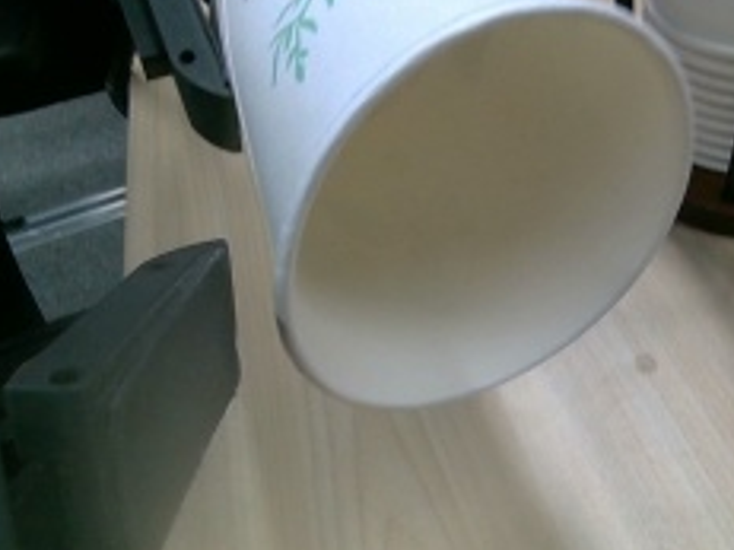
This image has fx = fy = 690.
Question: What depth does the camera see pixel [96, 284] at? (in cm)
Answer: 119.7 centimetres

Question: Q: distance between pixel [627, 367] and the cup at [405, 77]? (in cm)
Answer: 14.5 centimetres

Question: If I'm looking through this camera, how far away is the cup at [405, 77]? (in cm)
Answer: 7.1 centimetres

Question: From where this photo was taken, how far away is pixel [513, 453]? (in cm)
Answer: 18.1 centimetres

